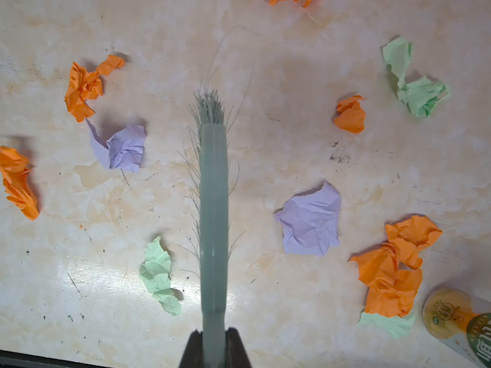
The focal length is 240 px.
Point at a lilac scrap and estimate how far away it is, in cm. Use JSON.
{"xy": [308, 216], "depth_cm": 29.0}
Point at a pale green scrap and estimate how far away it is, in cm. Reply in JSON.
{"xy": [155, 268], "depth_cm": 28.8}
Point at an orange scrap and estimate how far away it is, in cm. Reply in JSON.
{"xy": [13, 162], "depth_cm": 27.6}
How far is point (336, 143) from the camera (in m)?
0.30
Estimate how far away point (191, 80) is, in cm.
28.3
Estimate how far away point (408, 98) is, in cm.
28.8
